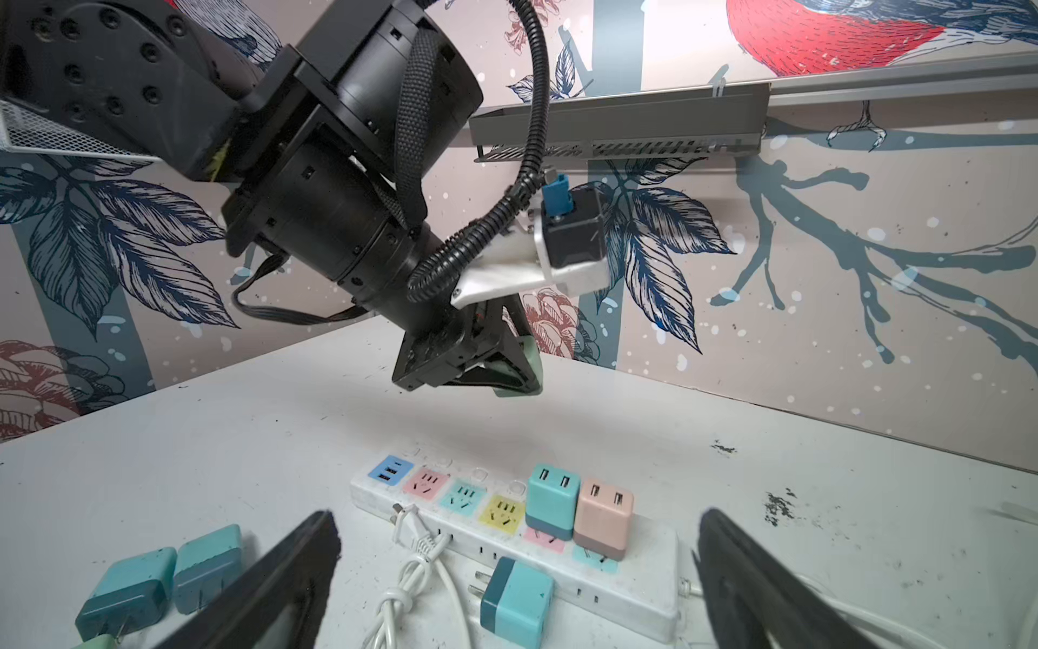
With a gradient filter shading the lower part of the frame, which of the blue socket block near (553,485) or the teal plug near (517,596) receives heavier shading?
A) the teal plug
B) the blue socket block

A

In a NumPy image array indexed as img[row, col] with row 0 at the top, is the row index of the blue socket block near (553,485) larger than that of the teal plug?
A) no
B) yes

A

